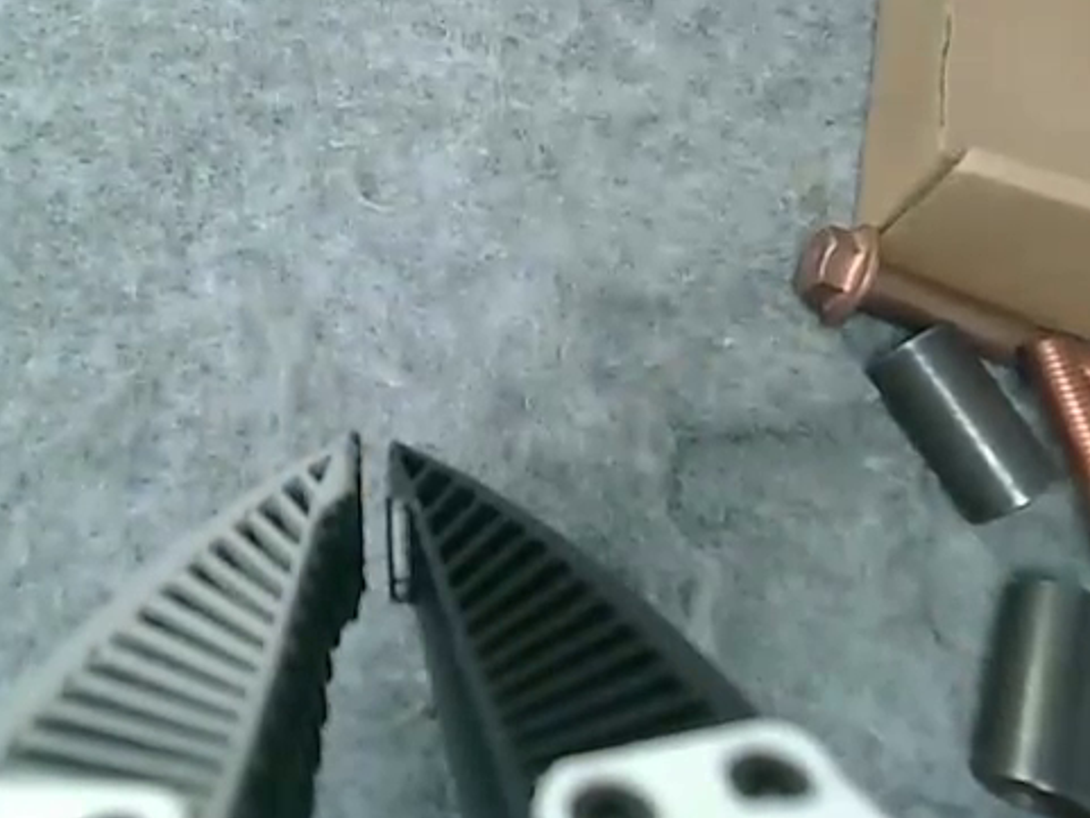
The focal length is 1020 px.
how long is the sleeve
Measure in centimeters. Tell me briefly.
3.5 cm, roughly.

How far off is the bolt from whoever took this picture, in centimeters? Tell me briefly.
The bolt sits about 19.8 cm away.

Width of the sleeve please. Measure in centimeters. Tell me briefly.
About 1.9 cm.

Compute the depth of the sleeve in camera coordinates. Measure in centimeters. Tell me briefly.
Somewhere near 18.4 cm.

